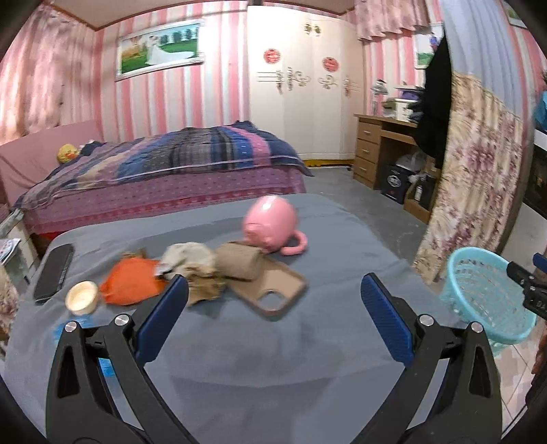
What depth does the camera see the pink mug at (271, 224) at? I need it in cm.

30.2

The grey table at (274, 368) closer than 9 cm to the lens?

No.

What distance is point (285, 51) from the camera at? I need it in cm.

189.1

